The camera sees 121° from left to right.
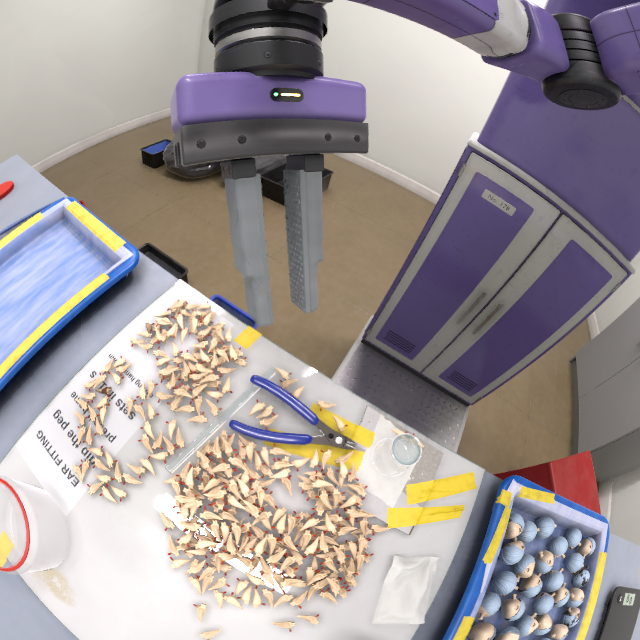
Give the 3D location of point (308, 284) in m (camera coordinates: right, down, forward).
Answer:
(-0.008, -0.024, 0.204)

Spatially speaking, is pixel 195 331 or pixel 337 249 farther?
pixel 337 249

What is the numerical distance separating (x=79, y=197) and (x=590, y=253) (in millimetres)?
2599

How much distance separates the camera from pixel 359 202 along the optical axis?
206.4 centimetres

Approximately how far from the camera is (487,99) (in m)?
1.577

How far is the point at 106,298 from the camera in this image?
1.114ft

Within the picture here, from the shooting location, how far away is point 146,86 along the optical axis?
2072 millimetres

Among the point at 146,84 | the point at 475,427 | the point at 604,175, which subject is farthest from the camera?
the point at 146,84

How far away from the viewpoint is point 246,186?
15.1 cm

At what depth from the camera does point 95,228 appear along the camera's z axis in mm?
362

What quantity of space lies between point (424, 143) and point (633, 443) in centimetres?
249.4

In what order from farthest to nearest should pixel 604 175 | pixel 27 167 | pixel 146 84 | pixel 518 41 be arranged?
pixel 146 84 → pixel 27 167 → pixel 604 175 → pixel 518 41

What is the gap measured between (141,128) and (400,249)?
2834mm

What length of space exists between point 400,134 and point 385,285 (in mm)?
1484

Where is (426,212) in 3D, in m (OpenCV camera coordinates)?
(0.855, -0.863, 2.234)

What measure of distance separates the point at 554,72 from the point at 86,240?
66.7cm

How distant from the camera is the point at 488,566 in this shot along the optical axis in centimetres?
20.9

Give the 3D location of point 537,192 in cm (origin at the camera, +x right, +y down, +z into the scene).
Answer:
(45.1, -26.5, 47.9)

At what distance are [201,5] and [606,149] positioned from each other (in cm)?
374.8

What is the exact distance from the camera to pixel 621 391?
994mm

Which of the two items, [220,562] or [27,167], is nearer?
[220,562]

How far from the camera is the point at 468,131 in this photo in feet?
5.996
